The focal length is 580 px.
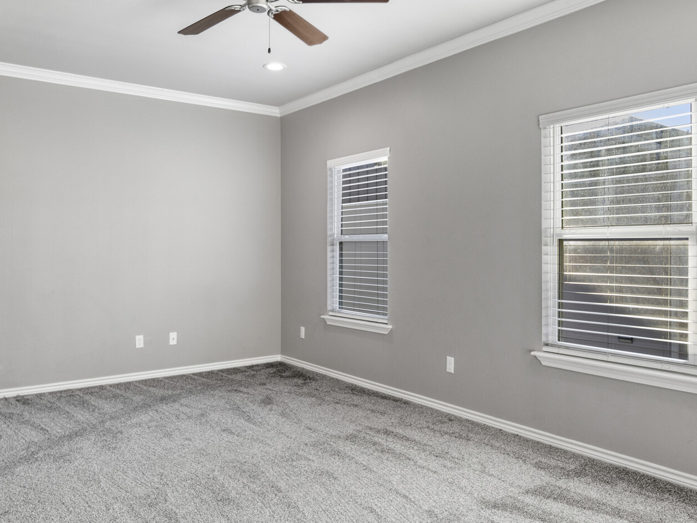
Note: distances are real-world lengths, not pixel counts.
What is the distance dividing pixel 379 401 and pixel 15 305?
3.02m

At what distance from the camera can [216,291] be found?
568cm

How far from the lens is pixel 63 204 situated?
4861 millimetres

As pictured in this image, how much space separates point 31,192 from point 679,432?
4822mm

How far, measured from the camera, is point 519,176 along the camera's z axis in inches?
145

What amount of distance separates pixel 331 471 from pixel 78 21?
319cm

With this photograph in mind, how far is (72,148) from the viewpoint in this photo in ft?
16.0

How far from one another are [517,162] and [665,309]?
1.24 meters

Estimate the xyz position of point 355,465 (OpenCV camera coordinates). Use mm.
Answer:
(36, 1135, 3259)

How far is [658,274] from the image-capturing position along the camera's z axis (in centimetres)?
309

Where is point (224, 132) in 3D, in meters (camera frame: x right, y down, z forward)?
(-1.23, -1.28, 5.72)

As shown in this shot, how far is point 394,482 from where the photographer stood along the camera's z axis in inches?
119

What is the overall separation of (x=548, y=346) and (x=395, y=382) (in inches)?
58.1

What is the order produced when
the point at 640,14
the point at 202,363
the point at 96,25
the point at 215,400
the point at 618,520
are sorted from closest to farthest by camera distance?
the point at 618,520, the point at 640,14, the point at 96,25, the point at 215,400, the point at 202,363

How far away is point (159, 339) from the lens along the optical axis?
5355mm

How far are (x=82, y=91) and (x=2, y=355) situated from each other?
227 centimetres

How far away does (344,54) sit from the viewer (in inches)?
171

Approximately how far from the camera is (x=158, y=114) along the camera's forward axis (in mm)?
5332

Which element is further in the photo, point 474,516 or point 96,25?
point 96,25

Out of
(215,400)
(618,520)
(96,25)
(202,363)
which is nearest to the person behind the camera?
(618,520)

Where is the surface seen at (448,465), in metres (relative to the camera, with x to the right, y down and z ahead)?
(0.56, 1.13, 3.25)

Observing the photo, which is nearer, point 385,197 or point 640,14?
point 640,14

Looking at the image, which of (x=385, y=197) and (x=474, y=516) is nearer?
(x=474, y=516)
